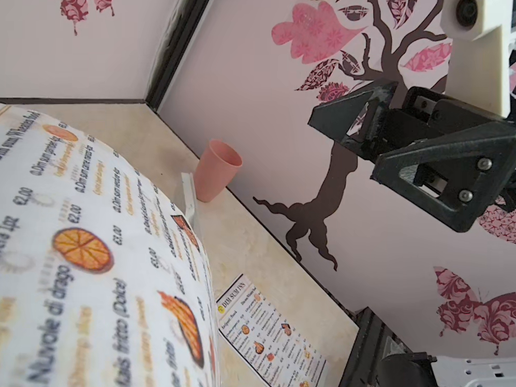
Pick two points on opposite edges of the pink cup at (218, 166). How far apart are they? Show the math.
Physical size ≈ 12.1 cm
Opposite edges: (201, 201), (229, 145)
Apparent size = √((229 - 201)² + (201 - 145)²) = 63 px
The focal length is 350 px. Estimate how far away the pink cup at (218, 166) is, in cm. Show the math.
Distance from the camera = focal length × physical size / apparent size = 350 × 12.1 / 63 = 67.2 cm
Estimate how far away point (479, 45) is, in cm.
22.9
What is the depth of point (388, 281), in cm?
75.6
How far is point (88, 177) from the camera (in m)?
0.118
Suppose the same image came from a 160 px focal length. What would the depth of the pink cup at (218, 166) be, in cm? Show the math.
Distance from the camera = focal length × physical size / apparent size = 160 × 12.1 / 63 = 30.7 cm
